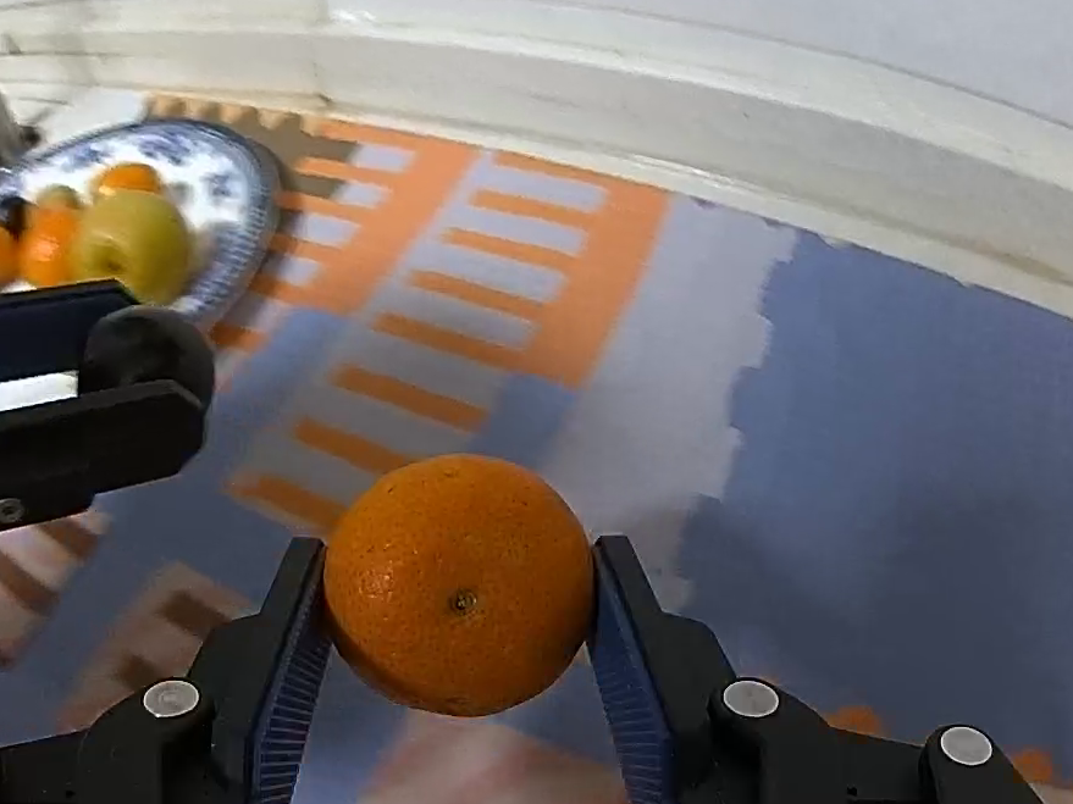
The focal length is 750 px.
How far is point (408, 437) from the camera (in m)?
0.226
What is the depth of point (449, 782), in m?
0.156
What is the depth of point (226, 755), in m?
0.072
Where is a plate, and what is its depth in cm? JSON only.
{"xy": [213, 172], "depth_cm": 32.4}
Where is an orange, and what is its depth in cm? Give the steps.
Location: (457, 569)
Opposite edges: (324, 585), (592, 585)
Span in the image = 592 − 324 = 268 px
Real span ≈ 3.9 cm
Distance = focal length × real span / span in the image = 750 × 3.9 / 268 = 10.9 cm
